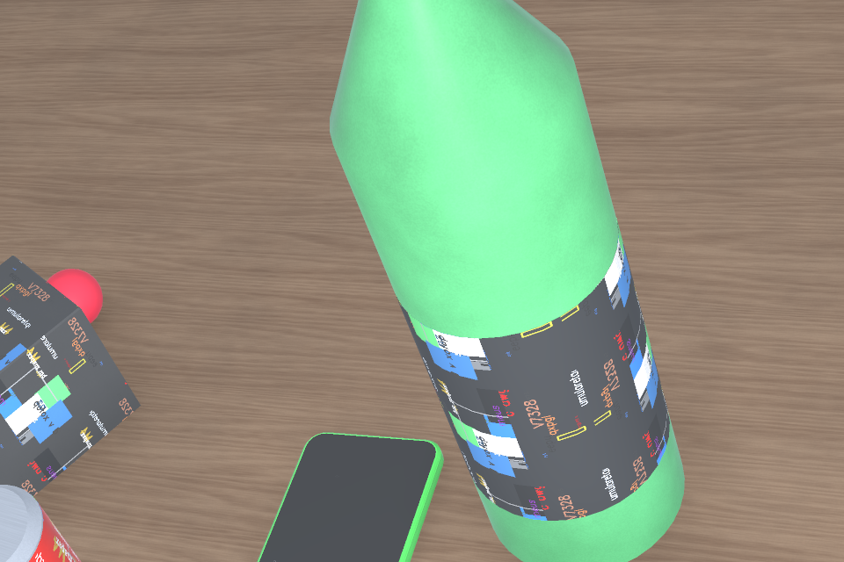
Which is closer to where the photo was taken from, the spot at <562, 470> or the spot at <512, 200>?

The spot at <512, 200>

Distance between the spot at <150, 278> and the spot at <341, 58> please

188 mm

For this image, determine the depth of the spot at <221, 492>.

800 mm

